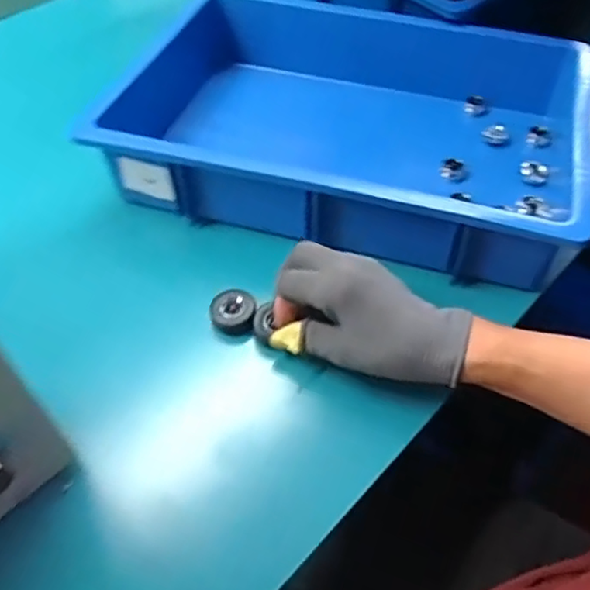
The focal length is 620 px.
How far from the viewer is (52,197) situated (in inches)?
27.13

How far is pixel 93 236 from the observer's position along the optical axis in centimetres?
71.1

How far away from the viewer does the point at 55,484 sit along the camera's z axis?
0.44 metres

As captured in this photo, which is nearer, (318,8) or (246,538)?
(246,538)

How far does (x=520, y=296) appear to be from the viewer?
533 mm

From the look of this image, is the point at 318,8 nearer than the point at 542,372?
No

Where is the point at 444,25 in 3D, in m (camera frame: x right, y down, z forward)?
(0.164, -0.294, 0.649)

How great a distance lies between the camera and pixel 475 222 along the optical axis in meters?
0.47

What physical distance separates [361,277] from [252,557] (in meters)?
0.21

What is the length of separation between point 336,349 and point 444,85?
0.40 m

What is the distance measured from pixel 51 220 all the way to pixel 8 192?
0.05m

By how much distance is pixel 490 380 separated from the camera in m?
0.44

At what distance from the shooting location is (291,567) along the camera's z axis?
1.408ft

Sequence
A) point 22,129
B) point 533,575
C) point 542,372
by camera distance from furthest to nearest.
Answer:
point 22,129 > point 533,575 > point 542,372

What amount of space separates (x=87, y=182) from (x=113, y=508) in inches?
14.86

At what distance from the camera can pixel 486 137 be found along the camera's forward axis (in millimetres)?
650

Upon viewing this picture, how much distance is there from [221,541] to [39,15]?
69.2 cm

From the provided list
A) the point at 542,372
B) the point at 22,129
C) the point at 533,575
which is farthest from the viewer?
the point at 22,129

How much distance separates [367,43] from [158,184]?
31.0 cm

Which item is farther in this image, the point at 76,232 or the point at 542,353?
the point at 76,232

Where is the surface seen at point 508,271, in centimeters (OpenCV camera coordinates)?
(18.9, -2.1, 53.4)

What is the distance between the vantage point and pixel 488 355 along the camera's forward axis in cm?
42.7

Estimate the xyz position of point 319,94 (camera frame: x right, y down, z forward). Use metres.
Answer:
(0.030, -0.243, 0.731)
